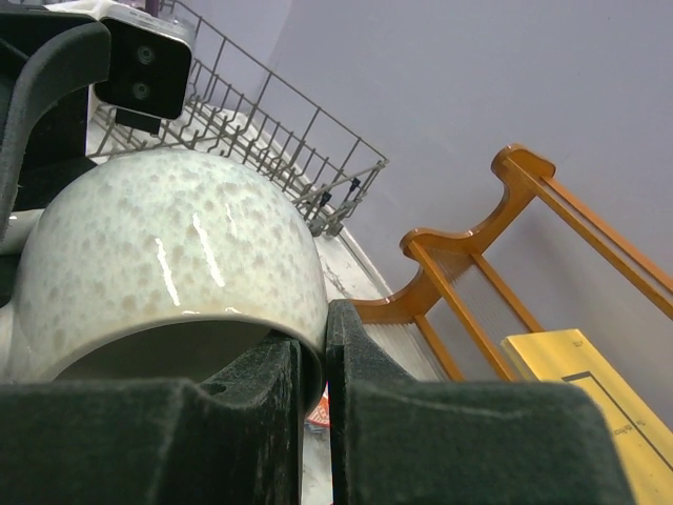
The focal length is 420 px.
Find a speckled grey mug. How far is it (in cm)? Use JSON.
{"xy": [171, 257], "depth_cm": 9.7}
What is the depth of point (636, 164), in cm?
46.8
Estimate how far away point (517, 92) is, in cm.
56.0
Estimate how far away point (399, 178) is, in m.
0.699
